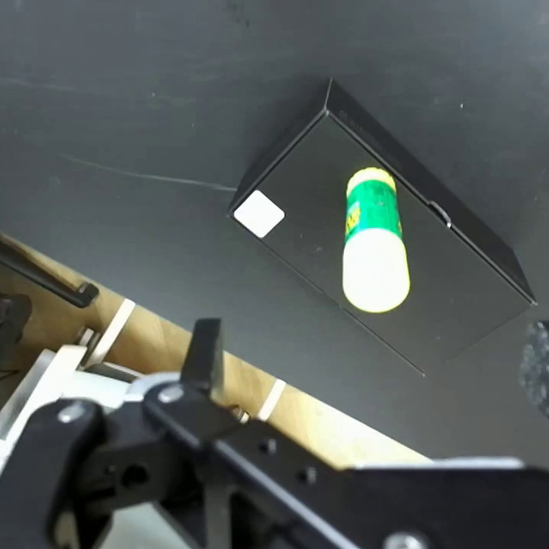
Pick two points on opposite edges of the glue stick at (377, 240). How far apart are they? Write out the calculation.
Actual span ≈ 2.9 cm
Endpoints: (344, 240), (402, 240)
Span in pixels = 402 - 344 = 58 px
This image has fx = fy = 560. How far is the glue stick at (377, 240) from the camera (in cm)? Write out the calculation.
Depth = focal length × actual span / span in pixels = 560 × 2.9 / 58 = 28.0 cm
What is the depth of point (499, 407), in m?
0.539
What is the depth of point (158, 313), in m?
0.536
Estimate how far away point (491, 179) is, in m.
0.418
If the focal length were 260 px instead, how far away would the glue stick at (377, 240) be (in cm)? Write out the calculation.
Depth = focal length × actual span / span in pixels = 260 × 2.9 / 58 = 13.0 cm
